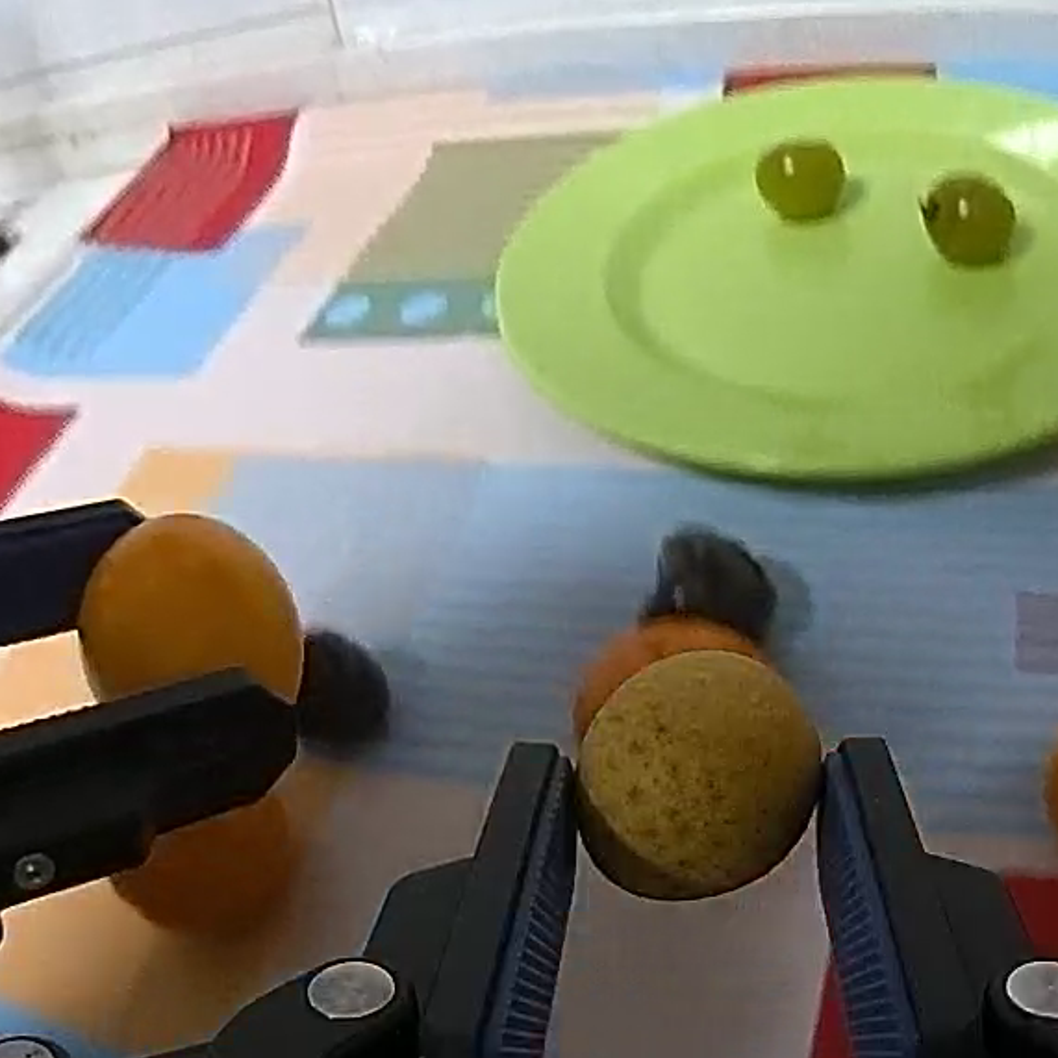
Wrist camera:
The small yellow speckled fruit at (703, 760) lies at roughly 0.109 m from the camera.
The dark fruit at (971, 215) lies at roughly 0.323 m from the camera.
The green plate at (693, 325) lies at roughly 0.334 m from the camera.
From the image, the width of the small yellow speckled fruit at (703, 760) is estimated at 0.024 m.
